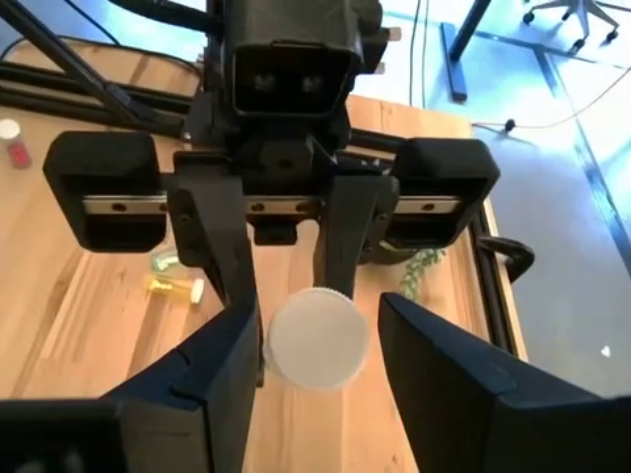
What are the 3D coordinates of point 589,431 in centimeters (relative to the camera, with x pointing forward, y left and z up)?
(4.5, -2.8, -2.0)

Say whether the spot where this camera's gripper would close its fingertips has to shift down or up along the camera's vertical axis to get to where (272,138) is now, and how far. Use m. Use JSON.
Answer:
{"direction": "up", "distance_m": 0.061}

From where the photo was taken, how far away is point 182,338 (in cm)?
44.9

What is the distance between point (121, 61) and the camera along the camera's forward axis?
2.192 ft

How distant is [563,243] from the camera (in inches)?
76.43

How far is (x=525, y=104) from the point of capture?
2.532 m

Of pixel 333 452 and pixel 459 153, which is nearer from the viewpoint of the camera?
pixel 459 153

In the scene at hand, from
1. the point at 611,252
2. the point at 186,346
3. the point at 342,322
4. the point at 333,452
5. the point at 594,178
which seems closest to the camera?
the point at 186,346

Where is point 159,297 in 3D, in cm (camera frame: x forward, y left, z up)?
(46.9, 17.6, -6.9)

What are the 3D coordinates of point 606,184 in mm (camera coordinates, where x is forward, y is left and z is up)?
(2259, -1474, 264)

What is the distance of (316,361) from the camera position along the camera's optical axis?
0.108 meters

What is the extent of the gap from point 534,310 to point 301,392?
151.4 cm

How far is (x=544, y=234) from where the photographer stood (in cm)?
194.7

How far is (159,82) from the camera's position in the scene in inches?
26.02

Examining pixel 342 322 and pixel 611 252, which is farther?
pixel 611 252

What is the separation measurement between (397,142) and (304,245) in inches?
9.66

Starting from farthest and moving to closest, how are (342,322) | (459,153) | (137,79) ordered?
(137,79)
(459,153)
(342,322)

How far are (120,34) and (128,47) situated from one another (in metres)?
0.040

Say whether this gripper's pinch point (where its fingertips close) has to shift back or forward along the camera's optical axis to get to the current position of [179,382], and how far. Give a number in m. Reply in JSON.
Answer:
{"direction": "back", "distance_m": 0.048}

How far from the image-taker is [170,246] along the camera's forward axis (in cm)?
50.3

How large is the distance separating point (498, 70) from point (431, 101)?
0.685 metres

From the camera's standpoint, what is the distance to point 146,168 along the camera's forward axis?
17.1cm

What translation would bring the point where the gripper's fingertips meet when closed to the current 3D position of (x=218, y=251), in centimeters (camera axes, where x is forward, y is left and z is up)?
(5.7, 4.1, 1.3)

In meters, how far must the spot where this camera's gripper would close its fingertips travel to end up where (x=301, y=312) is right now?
0.007

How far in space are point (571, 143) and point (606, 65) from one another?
3.559 ft

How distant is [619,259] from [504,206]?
1.793ft

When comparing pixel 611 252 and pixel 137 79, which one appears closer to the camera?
pixel 137 79
